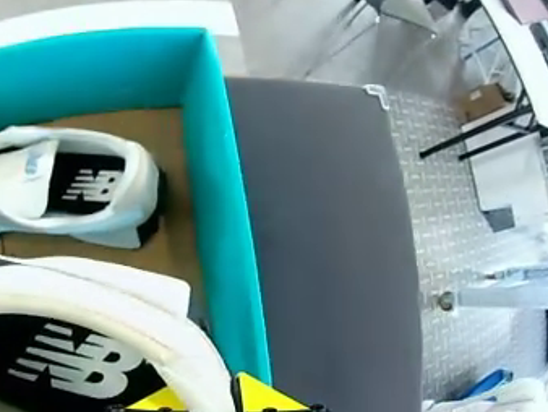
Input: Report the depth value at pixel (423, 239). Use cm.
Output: 156.6 centimetres.
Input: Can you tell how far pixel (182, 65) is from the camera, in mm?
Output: 289 millimetres.
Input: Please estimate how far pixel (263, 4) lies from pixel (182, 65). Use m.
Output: 1.495 metres.
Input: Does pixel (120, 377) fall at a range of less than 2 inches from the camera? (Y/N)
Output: N.
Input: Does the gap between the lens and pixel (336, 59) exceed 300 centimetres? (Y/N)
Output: N.
